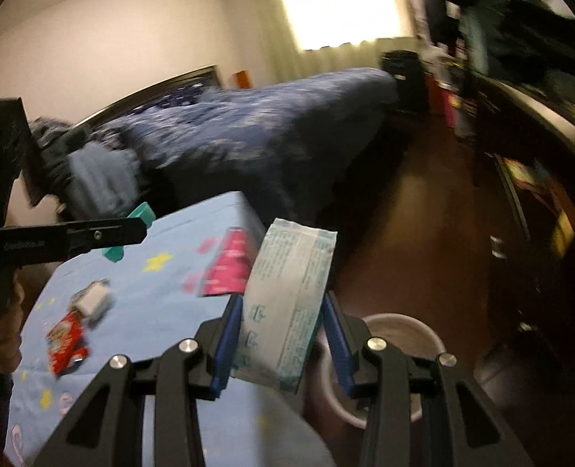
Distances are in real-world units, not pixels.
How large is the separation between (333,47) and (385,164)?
2.05 m

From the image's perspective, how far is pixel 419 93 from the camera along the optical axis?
6.438 ft

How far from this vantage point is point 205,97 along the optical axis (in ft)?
6.89

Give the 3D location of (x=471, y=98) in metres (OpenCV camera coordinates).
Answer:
(1.191, -0.872, 1.050)

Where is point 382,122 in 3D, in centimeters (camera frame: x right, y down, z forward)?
(68.5, -80.0, 154.2)

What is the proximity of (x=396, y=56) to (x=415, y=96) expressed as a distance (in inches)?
18.85

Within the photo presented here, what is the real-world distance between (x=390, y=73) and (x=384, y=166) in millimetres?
1435

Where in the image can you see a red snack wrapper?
[64, 342]

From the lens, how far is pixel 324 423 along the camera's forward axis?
0.47 m

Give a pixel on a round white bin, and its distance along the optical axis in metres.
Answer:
(413,338), 0.406 metres

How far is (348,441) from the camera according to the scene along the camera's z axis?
0.41m

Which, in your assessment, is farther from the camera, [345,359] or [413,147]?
[413,147]

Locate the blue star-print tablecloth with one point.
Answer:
(156, 310)

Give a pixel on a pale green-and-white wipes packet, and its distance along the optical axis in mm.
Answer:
[289,302], 113 mm

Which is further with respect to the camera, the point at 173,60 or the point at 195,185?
the point at 173,60

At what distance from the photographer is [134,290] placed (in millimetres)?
277

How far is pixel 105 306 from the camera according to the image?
0.26 meters

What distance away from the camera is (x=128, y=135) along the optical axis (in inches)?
32.34

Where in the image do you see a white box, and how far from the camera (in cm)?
(92, 302), 24.3 cm

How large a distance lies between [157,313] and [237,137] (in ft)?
1.64

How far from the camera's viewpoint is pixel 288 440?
13.6cm

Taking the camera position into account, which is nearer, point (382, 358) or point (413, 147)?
point (382, 358)
